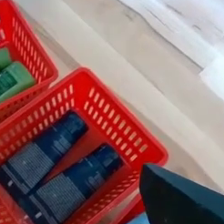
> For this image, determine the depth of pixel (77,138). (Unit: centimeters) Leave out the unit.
29.1
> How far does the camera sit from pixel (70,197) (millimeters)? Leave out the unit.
267
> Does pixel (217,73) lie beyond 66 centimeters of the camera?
no
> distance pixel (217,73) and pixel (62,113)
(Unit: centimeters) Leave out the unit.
18.2
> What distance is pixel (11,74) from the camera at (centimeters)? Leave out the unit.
29.3
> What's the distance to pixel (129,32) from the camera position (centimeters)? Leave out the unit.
37.2
